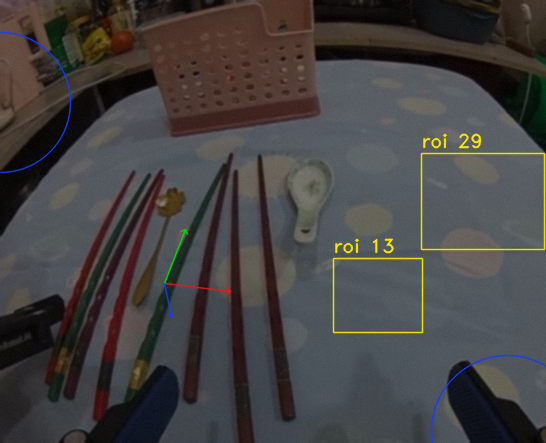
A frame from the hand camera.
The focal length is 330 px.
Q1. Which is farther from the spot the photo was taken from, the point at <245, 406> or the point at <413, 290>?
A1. The point at <413, 290>

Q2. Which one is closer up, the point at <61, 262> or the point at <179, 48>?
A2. The point at <61, 262>

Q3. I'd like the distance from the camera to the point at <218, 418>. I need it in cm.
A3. 15 centimeters

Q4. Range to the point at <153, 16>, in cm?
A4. 94 centimeters

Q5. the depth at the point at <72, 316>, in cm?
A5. 22 centimeters

